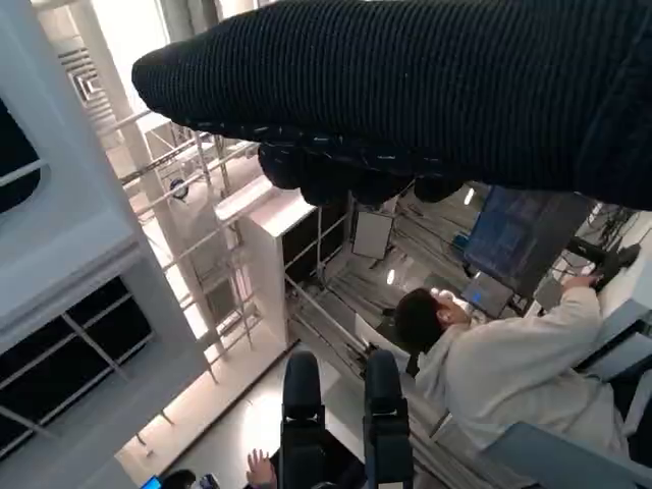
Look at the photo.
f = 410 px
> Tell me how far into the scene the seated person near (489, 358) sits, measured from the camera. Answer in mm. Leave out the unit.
1013
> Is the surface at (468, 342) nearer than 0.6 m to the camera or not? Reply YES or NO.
NO
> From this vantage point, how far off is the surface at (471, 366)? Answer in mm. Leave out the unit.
1041
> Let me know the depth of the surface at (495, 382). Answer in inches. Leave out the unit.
40
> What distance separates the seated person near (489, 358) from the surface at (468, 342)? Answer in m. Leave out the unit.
0.06
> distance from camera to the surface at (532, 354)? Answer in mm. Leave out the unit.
973
